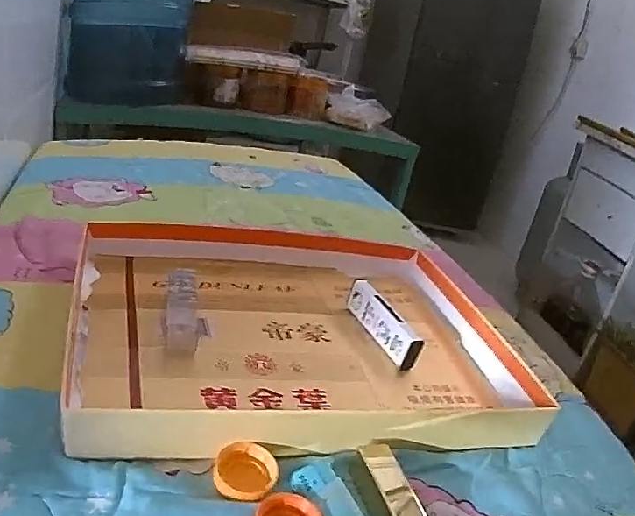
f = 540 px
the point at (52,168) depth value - 631 millimeters
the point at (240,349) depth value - 337 millimeters
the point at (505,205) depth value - 2500 millimeters
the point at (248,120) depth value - 1128 millimeters
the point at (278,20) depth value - 1217 millimeters
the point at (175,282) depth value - 355 millimeters
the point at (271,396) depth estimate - 305 millimeters
